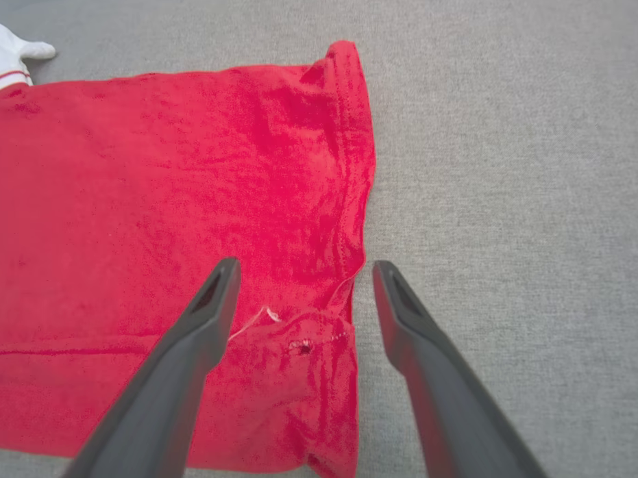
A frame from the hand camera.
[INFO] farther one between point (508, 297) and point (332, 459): Point (508, 297)
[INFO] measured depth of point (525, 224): 8 inches
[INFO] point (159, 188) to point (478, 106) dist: 8 inches
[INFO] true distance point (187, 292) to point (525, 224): 7 inches
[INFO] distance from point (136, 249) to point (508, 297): 8 inches
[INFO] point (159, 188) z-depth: 8 inches
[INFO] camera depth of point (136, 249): 8 inches
